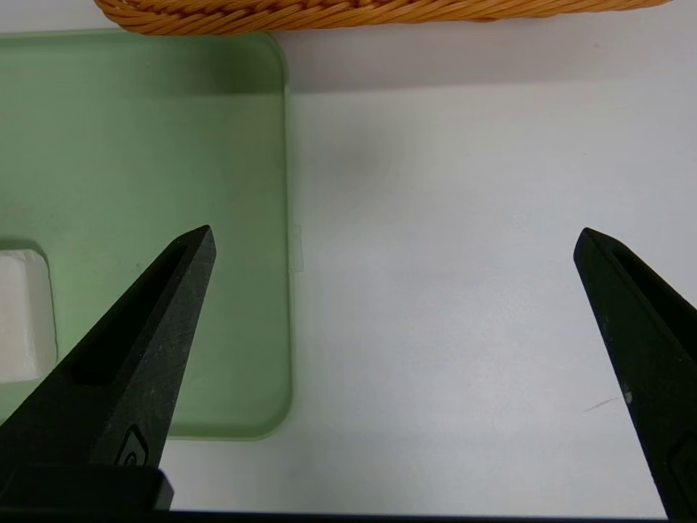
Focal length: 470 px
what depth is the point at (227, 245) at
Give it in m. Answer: 0.316
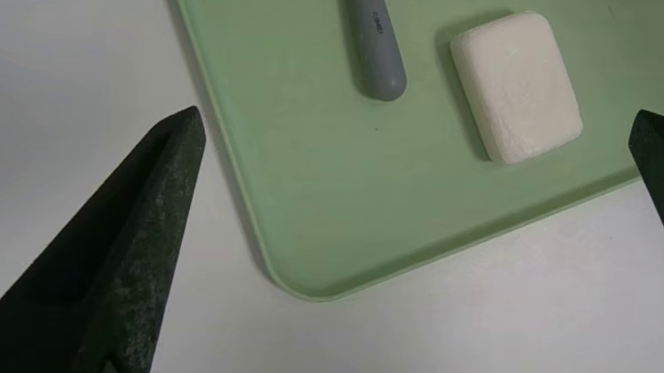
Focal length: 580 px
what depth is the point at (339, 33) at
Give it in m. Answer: 0.349
